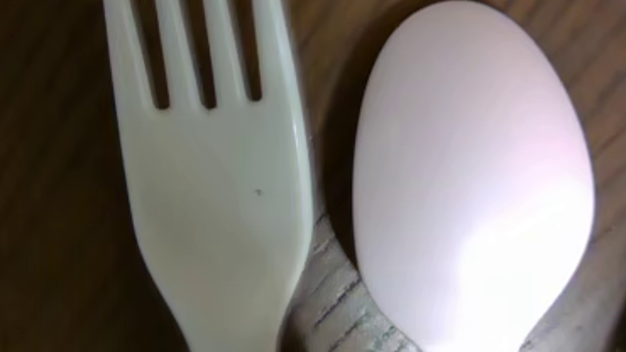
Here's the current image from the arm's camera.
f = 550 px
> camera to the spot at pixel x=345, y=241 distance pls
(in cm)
About 8.7 centimetres.
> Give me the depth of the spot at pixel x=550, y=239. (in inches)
About 3.3 inches.
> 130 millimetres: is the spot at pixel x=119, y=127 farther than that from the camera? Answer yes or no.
No.
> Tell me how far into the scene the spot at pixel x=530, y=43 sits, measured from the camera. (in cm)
About 8.1 centimetres.
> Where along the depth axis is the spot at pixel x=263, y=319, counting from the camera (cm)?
About 8.3 centimetres.
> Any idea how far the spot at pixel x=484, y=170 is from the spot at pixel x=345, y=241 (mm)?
About 22 millimetres.
